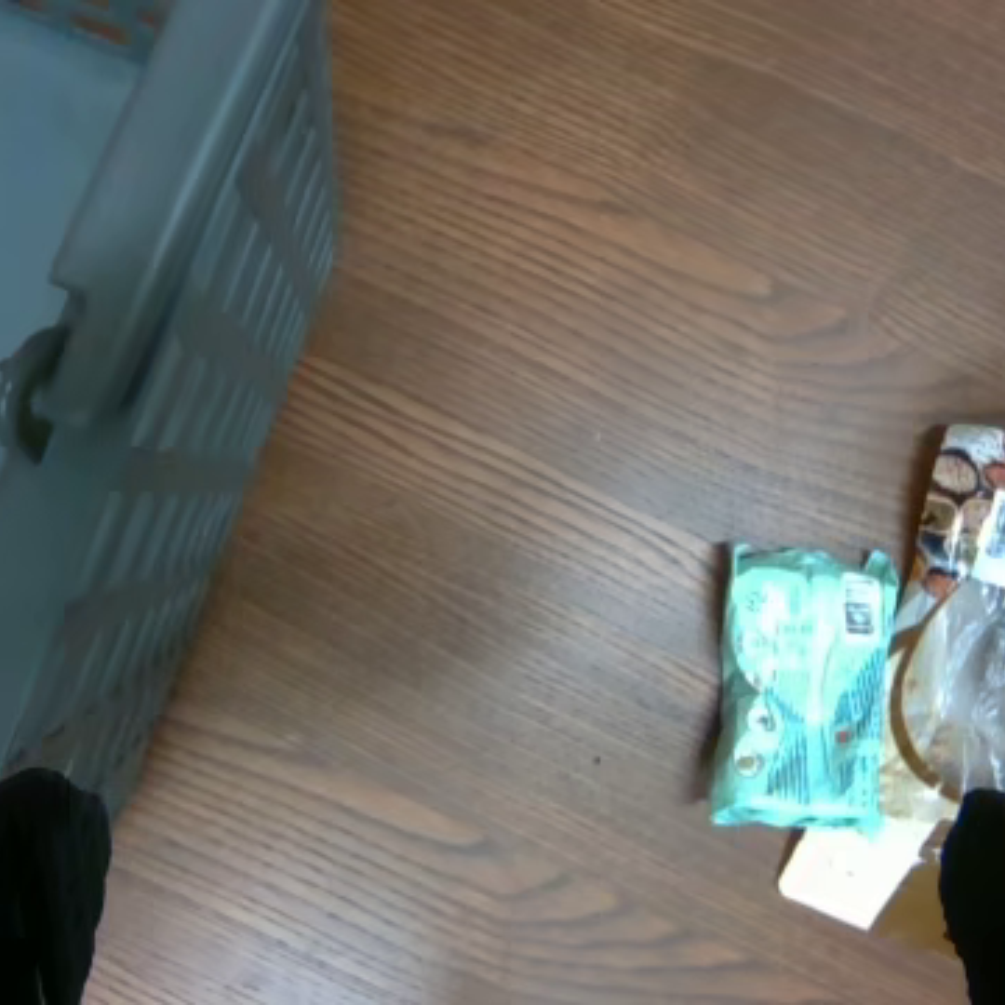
Estimate the distance between the camera and the teal packet at (810, 604). Use inches. A rough figure will do. Don't use digits.
Answer:
fifteen inches
How long does the teal packet at (810, 604) measure from end to end in inches? A rough figure will do. Don't use digits.
Answer:
four inches
For my lab report, what is the width of the teal packet at (810, 604) in inches? A rough figure will do. Don't use digits.
Answer:
three inches
